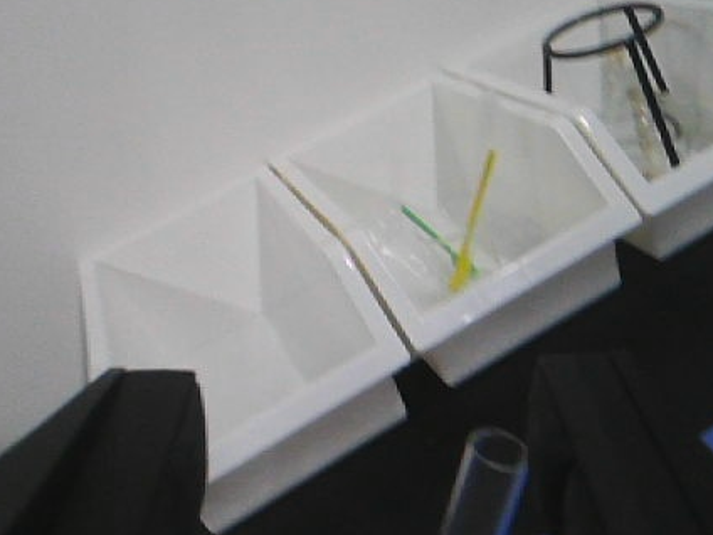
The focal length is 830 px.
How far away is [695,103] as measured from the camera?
60.9 cm

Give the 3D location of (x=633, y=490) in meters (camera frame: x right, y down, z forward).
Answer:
(0.028, 0.022, 0.085)

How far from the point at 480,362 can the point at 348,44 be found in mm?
270

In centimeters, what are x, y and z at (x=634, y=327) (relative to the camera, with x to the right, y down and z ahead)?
(16.4, 3.5, 49.1)

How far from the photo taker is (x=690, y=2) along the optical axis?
0.574 metres

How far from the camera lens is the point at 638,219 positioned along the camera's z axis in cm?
47.9

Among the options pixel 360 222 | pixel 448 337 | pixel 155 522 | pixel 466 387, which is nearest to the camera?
pixel 155 522

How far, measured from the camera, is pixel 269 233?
0.621 m

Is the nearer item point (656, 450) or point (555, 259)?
point (656, 450)

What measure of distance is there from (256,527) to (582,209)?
268 millimetres

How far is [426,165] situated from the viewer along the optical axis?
2.181 ft

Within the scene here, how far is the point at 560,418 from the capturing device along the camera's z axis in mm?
98

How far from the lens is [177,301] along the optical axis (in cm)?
63.4

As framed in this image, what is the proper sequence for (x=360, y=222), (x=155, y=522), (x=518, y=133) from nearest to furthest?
(x=155, y=522) → (x=518, y=133) → (x=360, y=222)

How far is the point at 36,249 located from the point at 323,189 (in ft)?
0.701

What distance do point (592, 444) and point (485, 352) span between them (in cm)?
41.5

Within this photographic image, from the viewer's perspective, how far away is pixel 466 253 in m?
0.550

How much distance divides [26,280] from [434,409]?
0.312m

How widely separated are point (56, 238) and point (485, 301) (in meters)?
0.320

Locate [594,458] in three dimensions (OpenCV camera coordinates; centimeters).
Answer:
(2.5, 2.0, 9.0)

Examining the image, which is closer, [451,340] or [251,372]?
[451,340]

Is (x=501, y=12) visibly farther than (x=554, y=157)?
Yes

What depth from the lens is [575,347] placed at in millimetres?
494
